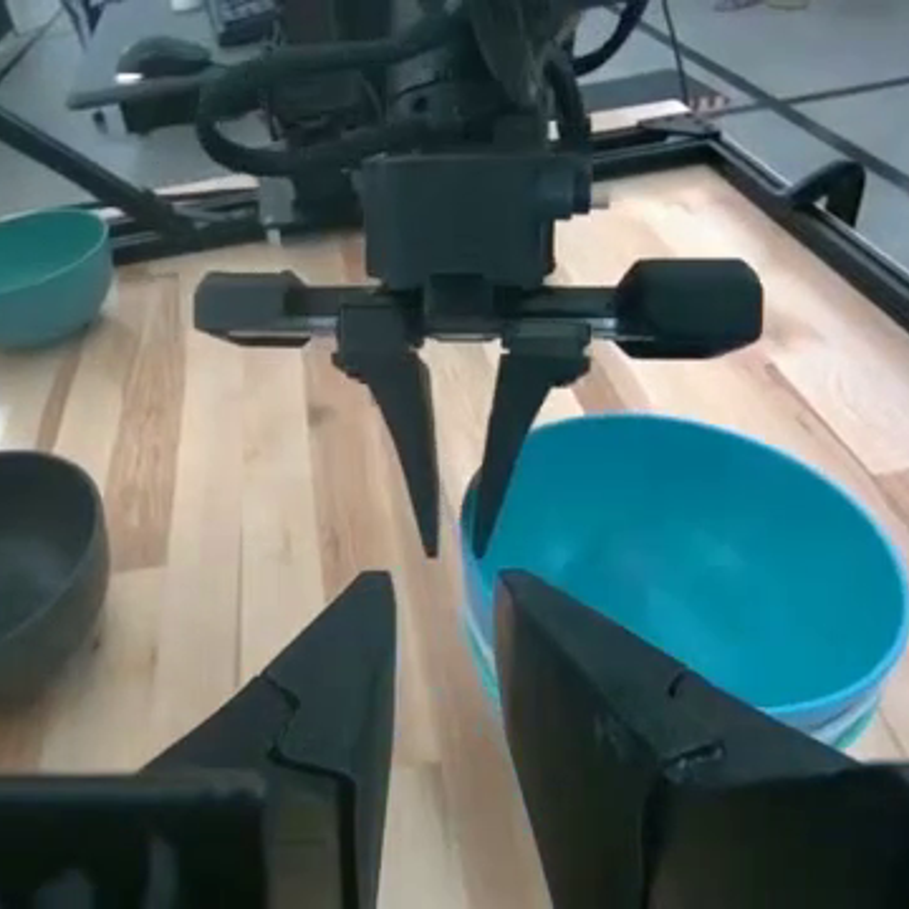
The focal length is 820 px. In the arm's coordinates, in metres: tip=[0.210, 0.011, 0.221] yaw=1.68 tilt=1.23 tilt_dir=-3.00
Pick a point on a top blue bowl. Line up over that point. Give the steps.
Top blue bowl: pixel (690, 531)
Where the gripper would land: below the picture
Offset right in the picture ≈ 0.112 m
Offset up in the picture ≈ 0.174 m
Picture right, in the arm's axes = (cos(yaw), sin(yaw)) = (cos(1.68), sin(1.68)) = (-0.109, 0.994)
Picture up, in the arm's axes = (-sin(yaw), cos(yaw)) = (-0.994, -0.109)
Move = offset right * picture right + offset up * picture up = 0.112 * (-0.109, 0.994) + 0.174 * (-0.994, -0.109) = (-0.185, 0.092) m
Goal = tip + move = (0.210, 0.011) + (-0.185, 0.092) = (0.025, 0.103) m
Distance to move = sqrt((-0.185)^2 + 0.092^2) = 0.207 m
Lined up to begin with (within 0.02 m)? 0.207 >= 0.02, so no
